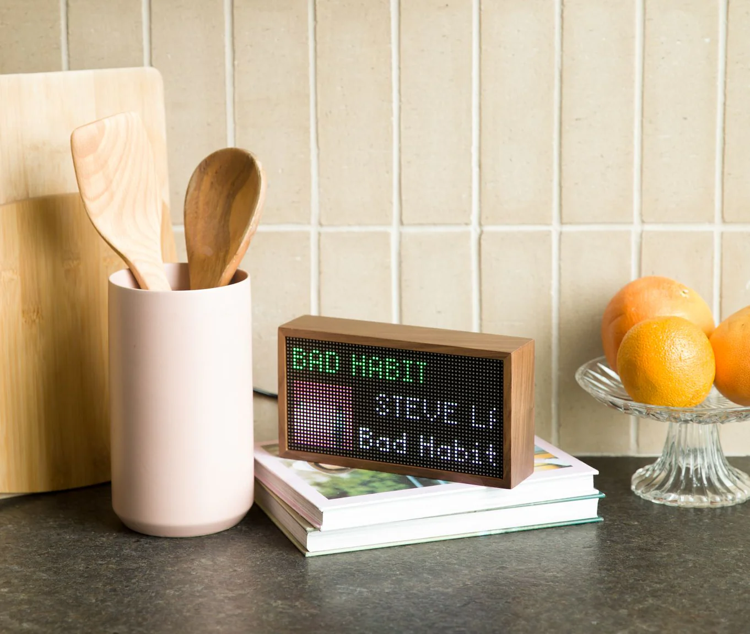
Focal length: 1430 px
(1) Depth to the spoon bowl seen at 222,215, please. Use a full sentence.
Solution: The distance between the lens and the spoon bowl seen at 222,215 is 119.7 centimetres.
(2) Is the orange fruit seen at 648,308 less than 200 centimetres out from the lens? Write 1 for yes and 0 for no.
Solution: 1
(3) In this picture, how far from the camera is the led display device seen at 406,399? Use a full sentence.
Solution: The camera sees the led display device seen at 406,399 at a depth of 118.7 centimetres.
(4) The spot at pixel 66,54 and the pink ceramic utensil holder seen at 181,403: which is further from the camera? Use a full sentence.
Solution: Depth comparison of the spot at pixel 66,54 and the pink ceramic utensil holder seen at 181,403: the farther is the spot at pixel 66,54.
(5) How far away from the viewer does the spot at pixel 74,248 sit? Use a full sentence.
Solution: The spot at pixel 74,248 sits 124.2 centimetres from the camera.
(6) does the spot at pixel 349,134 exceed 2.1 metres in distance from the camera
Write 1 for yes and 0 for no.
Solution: 0
